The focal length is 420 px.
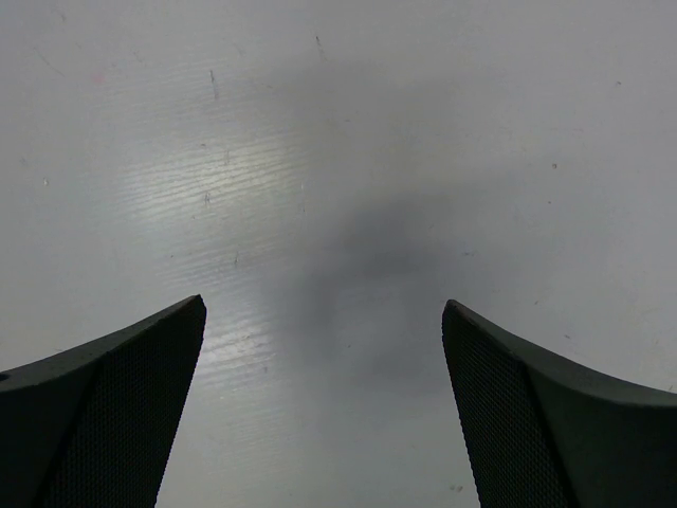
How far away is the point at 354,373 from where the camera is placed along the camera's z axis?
0.863ft

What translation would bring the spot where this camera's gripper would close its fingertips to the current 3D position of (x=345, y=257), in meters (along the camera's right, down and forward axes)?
(0.011, -0.017, 0.104)

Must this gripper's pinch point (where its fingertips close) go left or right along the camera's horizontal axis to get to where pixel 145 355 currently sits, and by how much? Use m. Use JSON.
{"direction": "left", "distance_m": 0.043}

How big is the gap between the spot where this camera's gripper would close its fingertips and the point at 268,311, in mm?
112

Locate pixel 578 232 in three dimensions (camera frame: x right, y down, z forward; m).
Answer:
(0.155, -0.016, 0.264)

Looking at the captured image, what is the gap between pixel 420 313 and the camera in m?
0.26

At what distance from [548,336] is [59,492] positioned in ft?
0.90

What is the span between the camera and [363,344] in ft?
0.86

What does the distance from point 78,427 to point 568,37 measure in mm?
304

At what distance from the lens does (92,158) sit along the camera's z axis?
0.23m

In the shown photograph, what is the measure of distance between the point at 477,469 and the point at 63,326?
0.793 ft

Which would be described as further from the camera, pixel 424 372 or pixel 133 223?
pixel 424 372

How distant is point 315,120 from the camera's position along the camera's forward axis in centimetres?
24.2

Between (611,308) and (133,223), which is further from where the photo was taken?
(611,308)

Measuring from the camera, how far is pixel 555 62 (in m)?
0.25

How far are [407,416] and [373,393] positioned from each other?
2.8 centimetres

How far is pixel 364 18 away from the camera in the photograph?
23.7 cm

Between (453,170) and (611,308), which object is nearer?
(453,170)

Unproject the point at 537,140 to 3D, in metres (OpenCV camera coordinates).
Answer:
(0.125, -0.072, 0.255)

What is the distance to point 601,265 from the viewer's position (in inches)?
10.56

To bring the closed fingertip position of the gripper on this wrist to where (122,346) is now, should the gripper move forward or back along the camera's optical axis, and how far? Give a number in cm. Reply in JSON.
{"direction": "back", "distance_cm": 5.2}

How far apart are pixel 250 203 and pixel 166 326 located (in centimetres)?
13.6

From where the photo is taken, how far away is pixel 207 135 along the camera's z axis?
0.782 feet

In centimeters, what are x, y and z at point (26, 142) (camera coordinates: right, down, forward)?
(-17.5, -6.4, 23.1)

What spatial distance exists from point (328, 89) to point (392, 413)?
0.674ft
